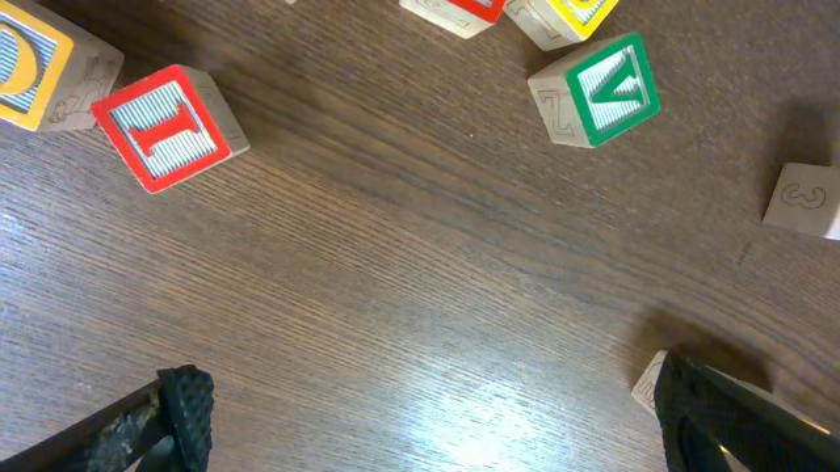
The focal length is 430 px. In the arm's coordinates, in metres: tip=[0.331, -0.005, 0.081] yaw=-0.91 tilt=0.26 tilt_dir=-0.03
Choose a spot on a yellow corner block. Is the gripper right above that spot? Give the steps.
Yellow corner block: at (21, 80)
Spot straight below the gripper: (382, 261)
Error right in the picture: about -0.103 m
Error up in the picture: about 0.068 m
Picture right, in the arm's axes = (cos(yaw), sin(yaw)) = (cos(-0.91), sin(-0.91)) = (0.614, -0.790)
Picture up, in the arm's axes = (-sin(yaw), cos(yaw)) = (0.790, 0.614)
Move = error right * picture right + error up * picture up = -0.103 * (0.614, -0.790) + 0.068 * (0.790, 0.614) = (-0.010, 0.123) m
New position = tip + move = (0.331, -0.005) + (-0.010, 0.123) = (0.321, 0.118) m
Distance to move = sqrt((-0.010)^2 + 0.123^2) = 0.123 m
Lined up (within 0.02 m)? 0.123 >= 0.02, so no
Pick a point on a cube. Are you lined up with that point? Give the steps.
Cube: at (593, 91)
Spot straight below the gripper: (382, 261)
Error right in the picture: about 0.073 m
Error up in the picture: about 0.069 m
Picture right, in the arm's axes = (cos(yaw), sin(yaw)) = (cos(-0.91), sin(-0.91)) = (0.614, -0.790)
Picture up, in the arm's axes = (-sin(yaw), cos(yaw)) = (0.790, 0.614)
Move = error right * picture right + error up * picture up = 0.073 * (0.614, -0.790) + 0.069 * (0.790, 0.614) = (0.099, -0.015) m
New position = tip + move = (0.331, -0.005) + (0.099, -0.015) = (0.430, -0.020) m
Distance to move = sqrt(0.099^2 + (-0.015)^2) = 0.100 m
Lined up (within 0.02 m)? 0.100 >= 0.02, so no
